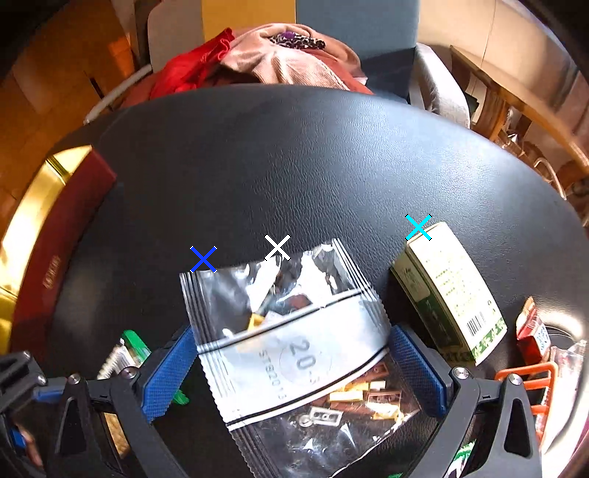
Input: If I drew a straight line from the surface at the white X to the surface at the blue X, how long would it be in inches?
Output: 2.0 inches
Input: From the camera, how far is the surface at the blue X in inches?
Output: That's 5.6 inches.
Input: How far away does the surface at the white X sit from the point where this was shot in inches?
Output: Its depth is about 5.5 inches.
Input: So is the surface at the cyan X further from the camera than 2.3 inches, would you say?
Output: yes
